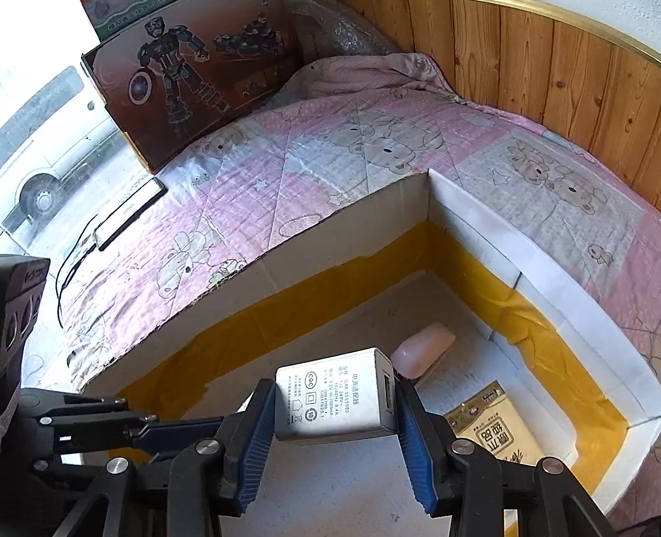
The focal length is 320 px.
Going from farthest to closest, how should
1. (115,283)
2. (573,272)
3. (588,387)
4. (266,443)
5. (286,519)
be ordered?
(115,283) > (573,272) > (286,519) > (588,387) > (266,443)

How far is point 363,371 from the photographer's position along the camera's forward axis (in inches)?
3.96

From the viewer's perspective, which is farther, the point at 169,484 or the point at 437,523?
the point at 437,523

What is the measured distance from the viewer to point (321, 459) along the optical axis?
0.210 m

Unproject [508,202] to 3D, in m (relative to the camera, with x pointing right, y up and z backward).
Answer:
(0.211, 0.084, -0.328)

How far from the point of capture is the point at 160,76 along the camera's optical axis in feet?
1.553

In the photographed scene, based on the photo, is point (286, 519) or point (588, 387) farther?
point (286, 519)

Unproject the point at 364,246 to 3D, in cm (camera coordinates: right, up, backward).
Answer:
(2.4, 1.6, -22.3)

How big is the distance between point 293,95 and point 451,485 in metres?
0.698

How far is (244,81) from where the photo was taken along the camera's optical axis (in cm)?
60.2

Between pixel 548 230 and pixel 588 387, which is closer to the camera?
pixel 588 387

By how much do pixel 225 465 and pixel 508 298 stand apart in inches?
7.65

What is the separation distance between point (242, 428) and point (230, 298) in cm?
11.3

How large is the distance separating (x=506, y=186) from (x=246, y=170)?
379mm

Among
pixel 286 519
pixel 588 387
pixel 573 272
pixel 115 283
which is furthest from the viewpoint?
pixel 115 283

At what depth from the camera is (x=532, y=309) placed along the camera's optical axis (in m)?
0.169

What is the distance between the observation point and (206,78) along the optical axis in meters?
0.543

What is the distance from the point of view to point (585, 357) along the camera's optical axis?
134 millimetres

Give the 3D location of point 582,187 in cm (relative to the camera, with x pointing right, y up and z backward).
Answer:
(34.4, 12.5, -32.1)

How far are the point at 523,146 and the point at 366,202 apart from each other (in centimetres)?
36.3

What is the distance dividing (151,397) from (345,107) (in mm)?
538

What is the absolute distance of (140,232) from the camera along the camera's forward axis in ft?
1.496

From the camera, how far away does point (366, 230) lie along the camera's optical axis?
0.698 feet
